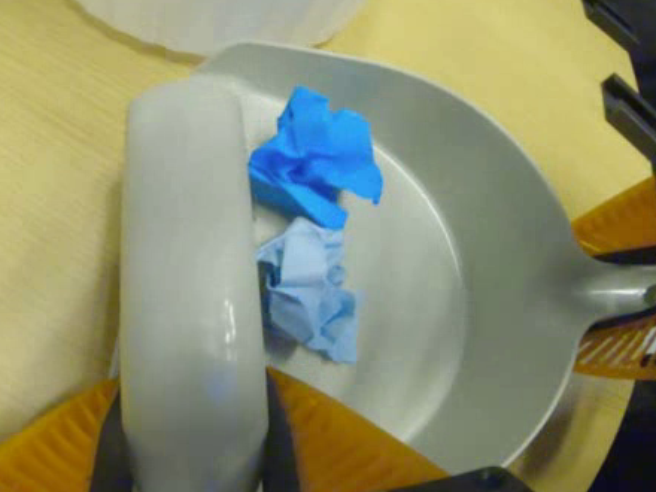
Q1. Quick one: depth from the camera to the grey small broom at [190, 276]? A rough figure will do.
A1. ~0.12m

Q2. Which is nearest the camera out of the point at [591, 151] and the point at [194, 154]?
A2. the point at [194, 154]

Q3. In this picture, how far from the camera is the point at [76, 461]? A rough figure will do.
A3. ~0.09m

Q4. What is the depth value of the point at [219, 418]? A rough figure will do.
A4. ~0.11m

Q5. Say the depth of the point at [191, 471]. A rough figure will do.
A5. ~0.11m

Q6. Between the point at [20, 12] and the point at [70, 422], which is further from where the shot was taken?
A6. the point at [20, 12]

